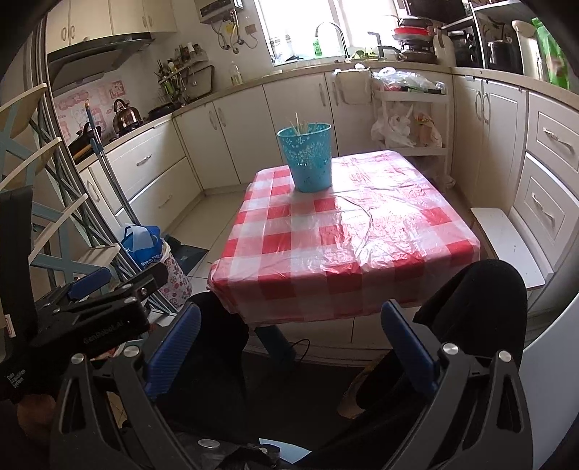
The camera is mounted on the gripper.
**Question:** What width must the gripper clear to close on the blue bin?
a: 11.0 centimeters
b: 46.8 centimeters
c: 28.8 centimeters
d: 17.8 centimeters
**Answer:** a

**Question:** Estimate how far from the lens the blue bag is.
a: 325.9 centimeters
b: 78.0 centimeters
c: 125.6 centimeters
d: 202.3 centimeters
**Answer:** b

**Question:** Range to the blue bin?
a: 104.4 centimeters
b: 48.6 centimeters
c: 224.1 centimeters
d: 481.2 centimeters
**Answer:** b

